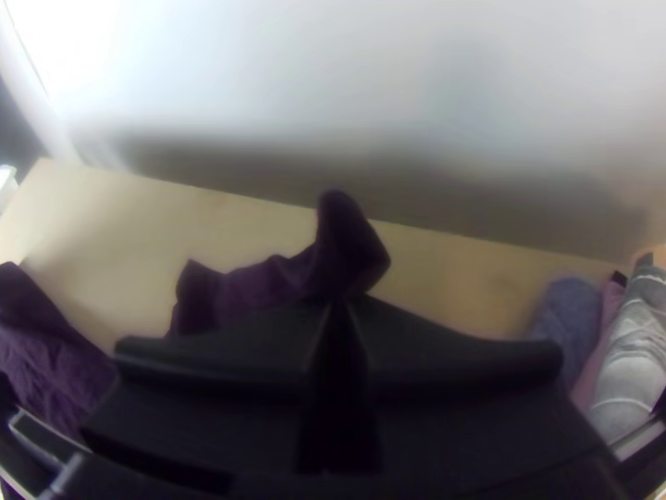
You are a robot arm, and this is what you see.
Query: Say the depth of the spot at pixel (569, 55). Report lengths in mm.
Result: About 228 mm from the camera.
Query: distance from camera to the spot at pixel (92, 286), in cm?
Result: Looks like 28.7 cm.
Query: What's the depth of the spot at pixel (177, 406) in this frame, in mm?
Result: It's 36 mm away.
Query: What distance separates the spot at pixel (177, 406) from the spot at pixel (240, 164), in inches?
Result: I get 24.2 in.
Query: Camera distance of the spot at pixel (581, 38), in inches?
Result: The depth is 8.0 in.
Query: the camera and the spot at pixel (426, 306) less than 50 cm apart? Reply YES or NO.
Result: YES.
